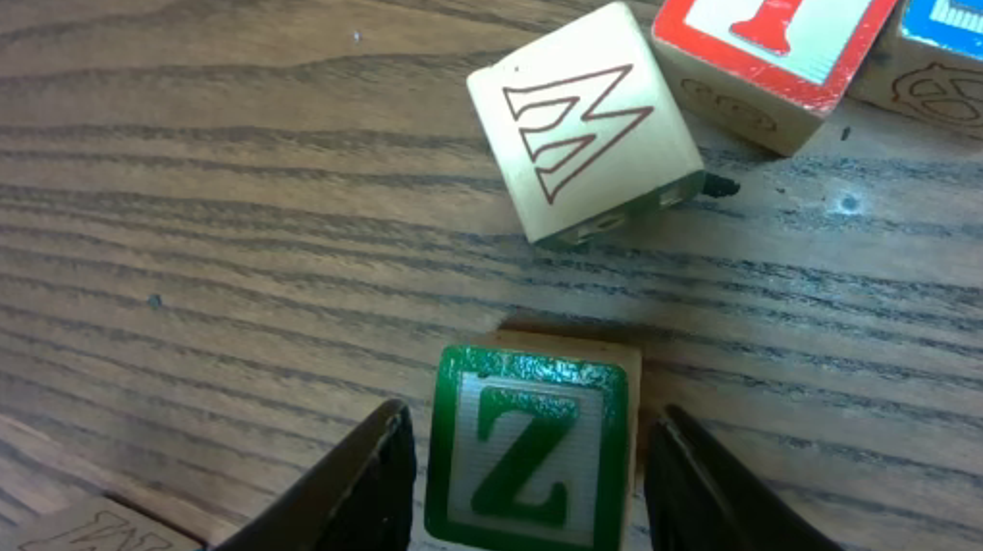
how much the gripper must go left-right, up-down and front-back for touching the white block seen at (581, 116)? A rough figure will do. 9 mm right, 44 mm up and 23 mm forward
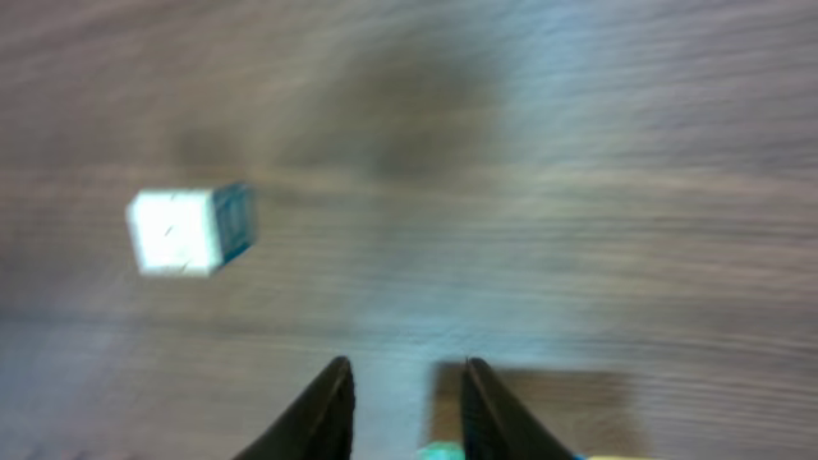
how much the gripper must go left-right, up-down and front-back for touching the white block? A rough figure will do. 80 mm left, 10 mm up and 67 mm forward
